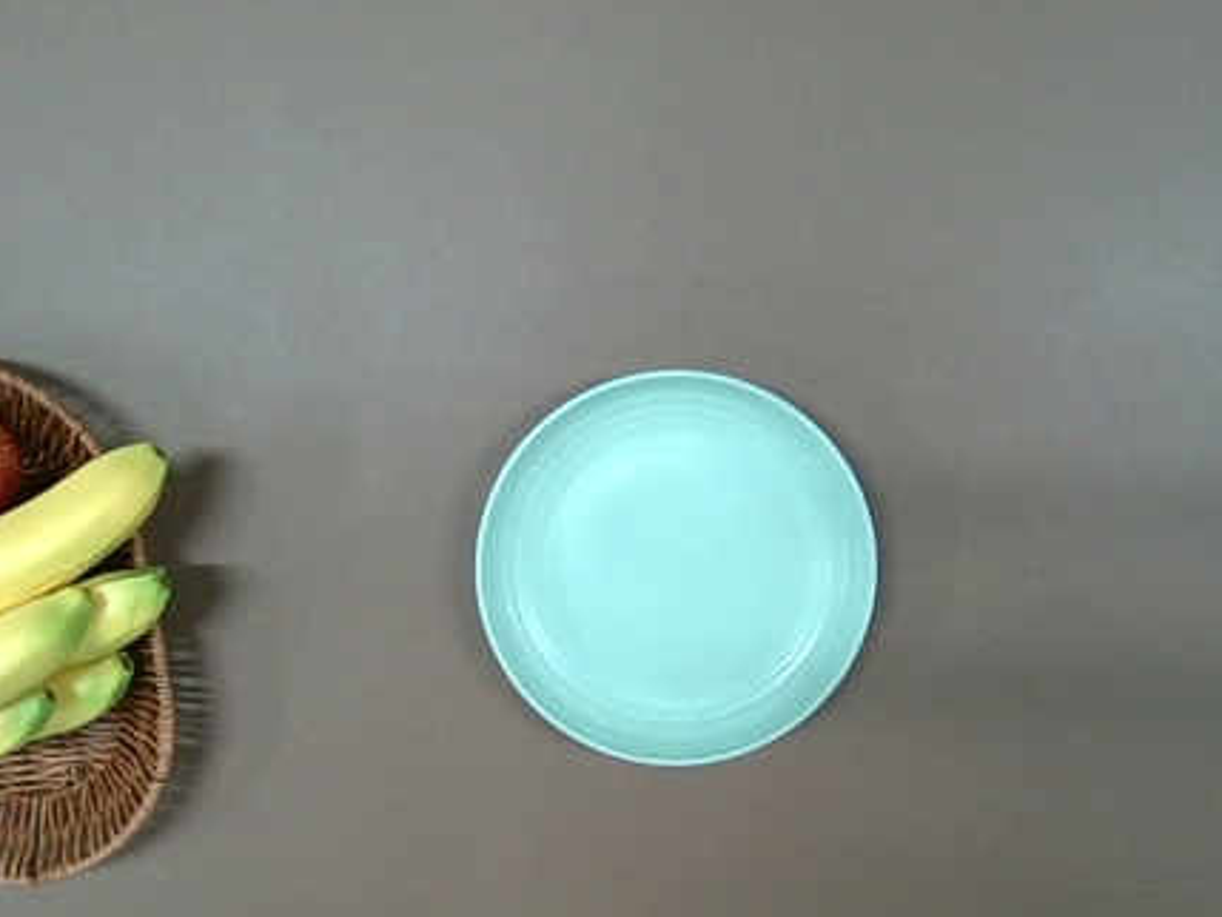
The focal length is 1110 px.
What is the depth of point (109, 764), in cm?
59.3
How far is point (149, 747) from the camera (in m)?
0.578
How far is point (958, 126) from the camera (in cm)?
52.2
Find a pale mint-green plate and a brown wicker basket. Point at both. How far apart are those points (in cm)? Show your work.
Pale mint-green plate: at (679, 556), depth ≈ 56.7 cm
Brown wicker basket: at (27, 818), depth ≈ 59.9 cm
Gap across the image ≈ 38.1 cm
Depth gap = 59.9 − 56.7 = 3.2 cm
Total distance = √(gap across the image² + depth gap²) = √(38.1² + 3.2²) = 38.2 cm
